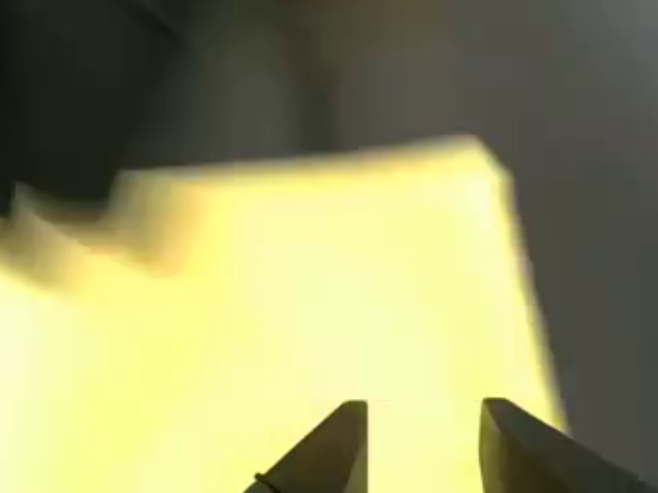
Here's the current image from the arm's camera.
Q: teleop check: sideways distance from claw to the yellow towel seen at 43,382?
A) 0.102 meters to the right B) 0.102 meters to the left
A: B
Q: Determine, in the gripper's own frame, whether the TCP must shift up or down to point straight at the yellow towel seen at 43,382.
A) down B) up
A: A
